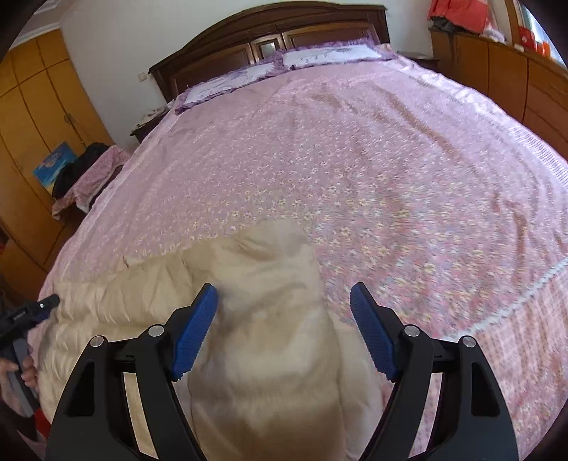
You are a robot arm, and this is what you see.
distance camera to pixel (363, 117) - 40.6 centimeters
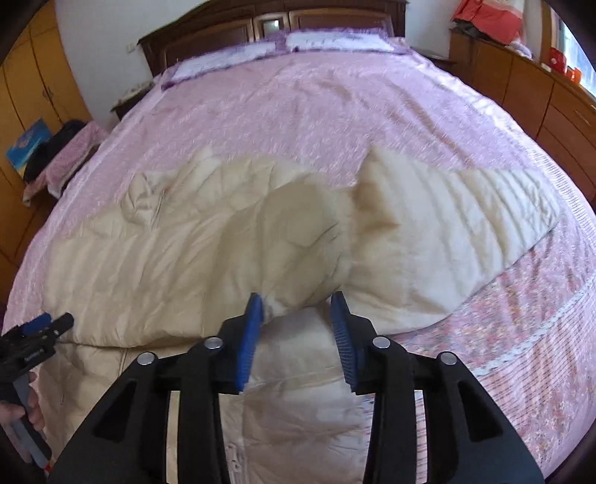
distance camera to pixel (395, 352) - 6.9 centimeters
